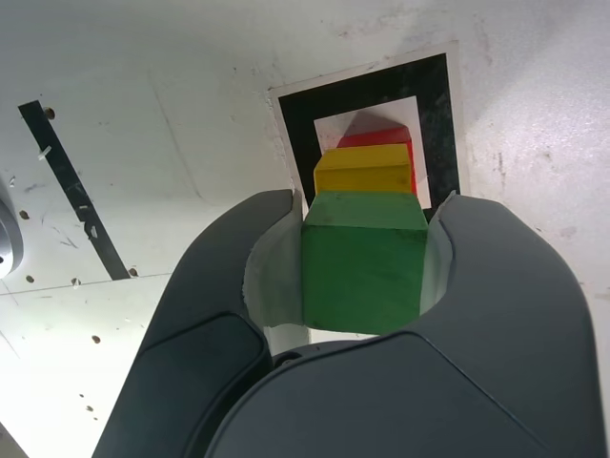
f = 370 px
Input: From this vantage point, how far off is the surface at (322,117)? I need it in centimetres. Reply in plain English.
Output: From the lens, the surface at (322,117) is about 22.9 cm away.
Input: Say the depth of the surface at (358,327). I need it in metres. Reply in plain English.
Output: Along the camera's viewing axis, the surface at (358,327) is 0.113 m out.
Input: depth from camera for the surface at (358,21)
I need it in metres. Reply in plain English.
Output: Along the camera's viewing axis, the surface at (358,21) is 0.203 m out.
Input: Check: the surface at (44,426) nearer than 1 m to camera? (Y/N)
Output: Y.
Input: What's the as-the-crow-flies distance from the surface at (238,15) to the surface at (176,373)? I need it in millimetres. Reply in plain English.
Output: The real-world distance between the surface at (238,15) and the surface at (176,373) is approximately 211 mm.
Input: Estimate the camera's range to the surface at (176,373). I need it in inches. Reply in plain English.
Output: Along the camera's viewing axis, the surface at (176,373) is 2.5 in out.
